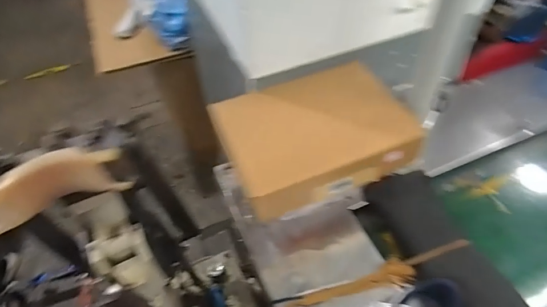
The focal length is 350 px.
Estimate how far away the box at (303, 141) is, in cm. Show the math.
Edges: (235, 171), (407, 107)
Physical span ≈ 37.6 cm
Apparent span = √((407 - 235)² + (171 - 107)²) = 184 px
Distance from the camera = focal length · physical span / apparent span = 350 · 37.6 / 184 = 71.5 cm
